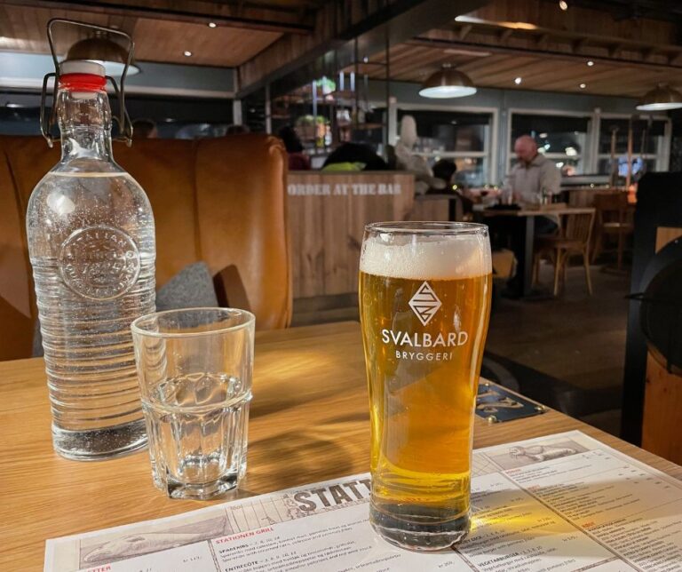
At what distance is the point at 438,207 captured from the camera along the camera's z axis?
14.5 ft

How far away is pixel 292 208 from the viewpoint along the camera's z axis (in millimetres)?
3641

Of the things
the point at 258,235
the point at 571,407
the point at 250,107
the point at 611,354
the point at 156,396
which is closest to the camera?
the point at 156,396

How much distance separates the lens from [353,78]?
573cm

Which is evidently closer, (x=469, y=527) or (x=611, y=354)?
(x=469, y=527)

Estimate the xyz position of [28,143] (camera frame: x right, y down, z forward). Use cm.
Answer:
(-76, -35, 139)

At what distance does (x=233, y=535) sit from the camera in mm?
430

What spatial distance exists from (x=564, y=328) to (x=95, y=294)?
12.2 feet

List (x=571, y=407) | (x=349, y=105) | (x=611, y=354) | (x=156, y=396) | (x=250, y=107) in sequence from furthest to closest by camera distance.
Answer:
(x=250, y=107) > (x=349, y=105) > (x=611, y=354) > (x=571, y=407) > (x=156, y=396)

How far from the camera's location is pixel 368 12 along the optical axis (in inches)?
173

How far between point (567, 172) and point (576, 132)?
0.80 meters

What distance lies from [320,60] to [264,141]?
470 cm

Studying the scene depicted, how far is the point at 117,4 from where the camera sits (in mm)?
4391

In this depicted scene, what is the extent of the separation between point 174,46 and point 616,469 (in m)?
6.72

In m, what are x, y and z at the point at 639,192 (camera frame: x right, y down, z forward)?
(0.81, -0.26, 1.55)

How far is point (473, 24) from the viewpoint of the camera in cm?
542

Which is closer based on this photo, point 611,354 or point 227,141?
point 227,141

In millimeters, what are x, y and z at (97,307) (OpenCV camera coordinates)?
(-260, 23, 609)

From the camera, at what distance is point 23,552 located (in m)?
0.41

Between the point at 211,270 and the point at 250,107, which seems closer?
the point at 211,270

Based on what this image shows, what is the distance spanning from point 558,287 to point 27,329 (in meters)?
4.70

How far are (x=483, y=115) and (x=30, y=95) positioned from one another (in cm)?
660

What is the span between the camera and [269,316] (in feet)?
4.75
